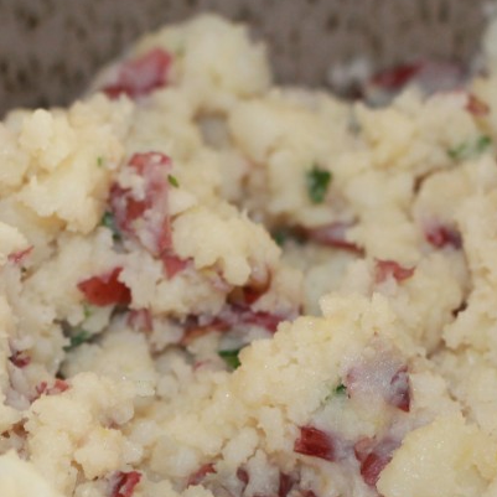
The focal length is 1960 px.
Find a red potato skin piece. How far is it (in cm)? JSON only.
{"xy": [148, 211], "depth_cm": 27.7}
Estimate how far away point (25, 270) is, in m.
0.28
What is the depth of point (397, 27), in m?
0.32
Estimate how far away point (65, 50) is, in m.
0.31
